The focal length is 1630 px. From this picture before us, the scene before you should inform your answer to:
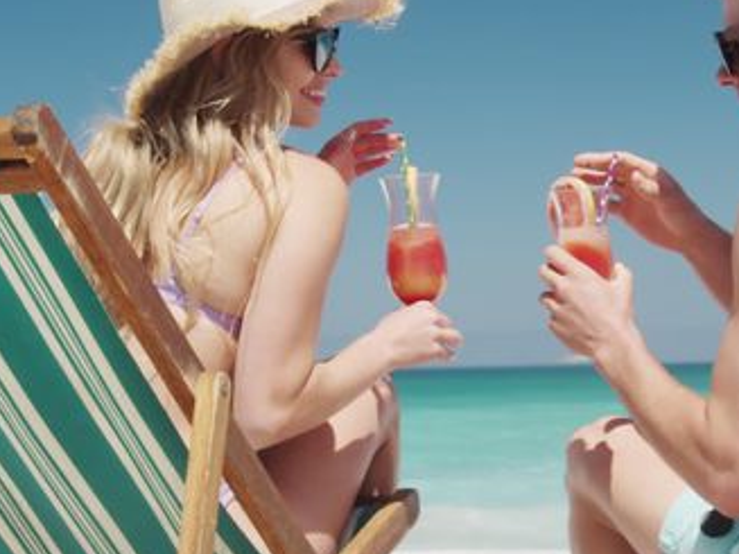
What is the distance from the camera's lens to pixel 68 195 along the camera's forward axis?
199 centimetres

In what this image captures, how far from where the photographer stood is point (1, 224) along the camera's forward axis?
6.90 ft

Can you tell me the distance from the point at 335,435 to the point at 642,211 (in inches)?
28.3

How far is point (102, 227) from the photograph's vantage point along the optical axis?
205 cm

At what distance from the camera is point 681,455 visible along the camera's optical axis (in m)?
2.50

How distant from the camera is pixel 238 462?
92.9 inches

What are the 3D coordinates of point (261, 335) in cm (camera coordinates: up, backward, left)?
(-10, -265, 18)

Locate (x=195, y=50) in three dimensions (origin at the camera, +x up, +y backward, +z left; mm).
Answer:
(406, -2987, 312)

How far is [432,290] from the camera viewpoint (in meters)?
2.83

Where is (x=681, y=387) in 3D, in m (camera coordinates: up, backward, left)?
(-0.18, -2.57, -0.50)

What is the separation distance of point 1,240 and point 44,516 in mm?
602

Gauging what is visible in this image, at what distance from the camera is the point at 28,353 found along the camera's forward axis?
2.30 meters

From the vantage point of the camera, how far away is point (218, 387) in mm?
2232

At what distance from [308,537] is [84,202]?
1011mm

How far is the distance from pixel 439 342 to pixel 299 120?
0.56 m

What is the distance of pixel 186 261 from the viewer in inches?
108

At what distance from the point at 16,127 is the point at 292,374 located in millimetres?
850

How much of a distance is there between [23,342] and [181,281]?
527mm
